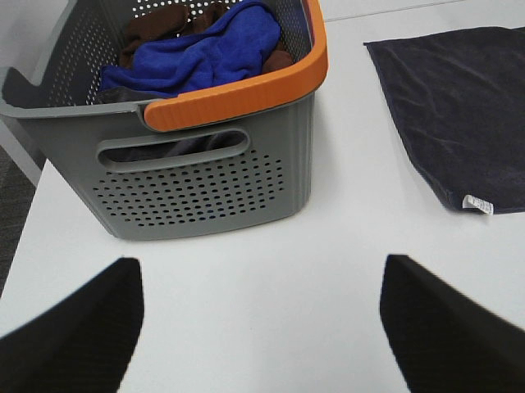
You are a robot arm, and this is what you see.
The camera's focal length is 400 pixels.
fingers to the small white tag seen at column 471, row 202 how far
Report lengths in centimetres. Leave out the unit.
34.9
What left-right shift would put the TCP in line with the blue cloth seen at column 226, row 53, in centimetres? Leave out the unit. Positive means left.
3.7
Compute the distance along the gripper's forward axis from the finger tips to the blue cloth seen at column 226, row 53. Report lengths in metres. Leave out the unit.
0.440
